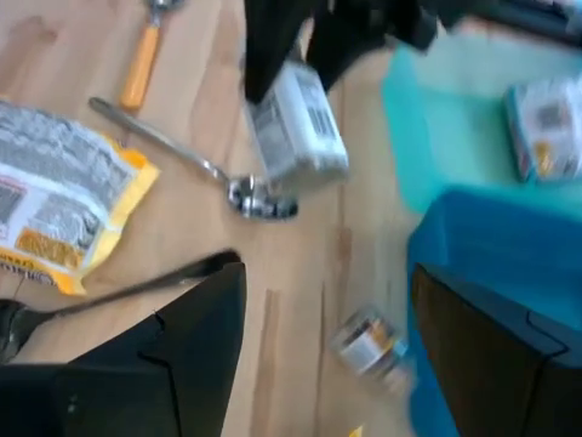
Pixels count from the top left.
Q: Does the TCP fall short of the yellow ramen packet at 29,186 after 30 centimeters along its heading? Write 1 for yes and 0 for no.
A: 0
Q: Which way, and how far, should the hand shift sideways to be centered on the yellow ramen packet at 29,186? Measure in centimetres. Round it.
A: left: 18 centimeters
